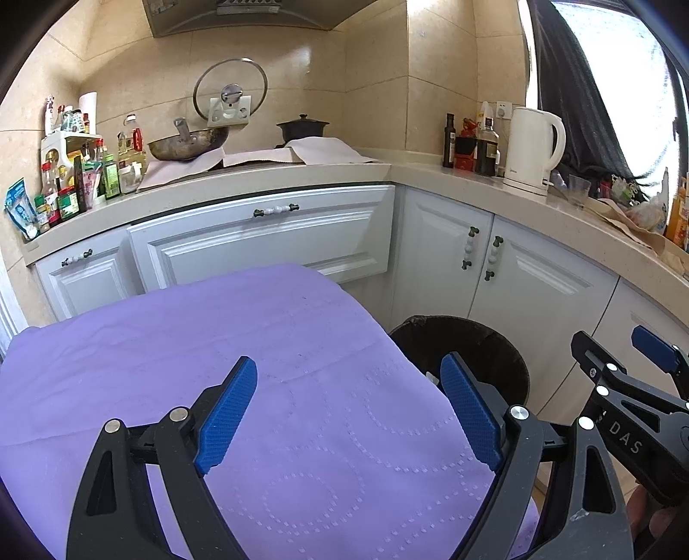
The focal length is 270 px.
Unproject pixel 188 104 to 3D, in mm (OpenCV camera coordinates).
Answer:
(-687, -798, 769)

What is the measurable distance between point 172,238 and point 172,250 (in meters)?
0.034

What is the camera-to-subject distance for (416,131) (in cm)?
84.8

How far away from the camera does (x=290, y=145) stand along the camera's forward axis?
76.5 centimetres

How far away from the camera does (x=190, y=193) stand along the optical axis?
0.532 meters

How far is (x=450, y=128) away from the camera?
2.794 feet

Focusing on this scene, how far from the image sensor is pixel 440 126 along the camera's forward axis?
2.875 feet

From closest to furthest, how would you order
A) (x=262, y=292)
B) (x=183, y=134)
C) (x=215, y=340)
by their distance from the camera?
(x=215, y=340) < (x=262, y=292) < (x=183, y=134)

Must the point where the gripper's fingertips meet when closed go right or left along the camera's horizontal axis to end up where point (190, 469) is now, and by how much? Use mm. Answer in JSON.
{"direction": "left", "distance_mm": 41}

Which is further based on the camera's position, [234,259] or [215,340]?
[234,259]

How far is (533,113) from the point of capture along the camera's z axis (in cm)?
47.6

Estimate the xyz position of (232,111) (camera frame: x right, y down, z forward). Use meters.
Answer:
(-0.482, -0.742, 0.839)

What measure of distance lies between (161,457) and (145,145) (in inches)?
39.62

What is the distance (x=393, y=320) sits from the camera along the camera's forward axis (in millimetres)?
1036

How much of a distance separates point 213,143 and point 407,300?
33.99 inches

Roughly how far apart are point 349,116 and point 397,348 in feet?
3.958

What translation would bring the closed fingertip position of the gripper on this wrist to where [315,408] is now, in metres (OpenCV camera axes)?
(-0.032, 0.083, 0.112)

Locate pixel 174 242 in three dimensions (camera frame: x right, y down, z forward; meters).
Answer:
(-0.423, -0.116, 0.539)

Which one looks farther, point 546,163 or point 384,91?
point 384,91

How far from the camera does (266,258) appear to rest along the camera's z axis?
0.689m

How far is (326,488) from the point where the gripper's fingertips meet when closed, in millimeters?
134

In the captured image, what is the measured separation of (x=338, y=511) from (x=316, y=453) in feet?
0.193

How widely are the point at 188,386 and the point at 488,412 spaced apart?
298 mm

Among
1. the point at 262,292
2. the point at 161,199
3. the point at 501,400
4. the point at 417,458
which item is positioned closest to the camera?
the point at 501,400

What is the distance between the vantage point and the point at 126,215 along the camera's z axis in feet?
1.515

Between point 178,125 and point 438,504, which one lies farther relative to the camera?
point 178,125

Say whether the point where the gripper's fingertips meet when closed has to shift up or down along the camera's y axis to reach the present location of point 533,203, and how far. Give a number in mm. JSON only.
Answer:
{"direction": "up", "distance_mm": 211}
